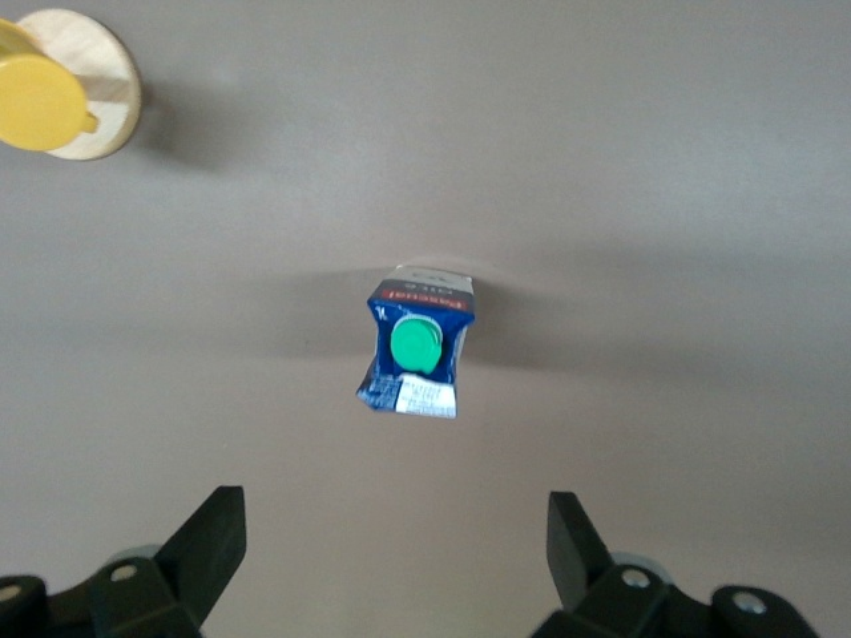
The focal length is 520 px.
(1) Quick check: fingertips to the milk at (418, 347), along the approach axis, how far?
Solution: 15.9 centimeters or so.
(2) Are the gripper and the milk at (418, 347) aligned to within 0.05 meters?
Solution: Yes
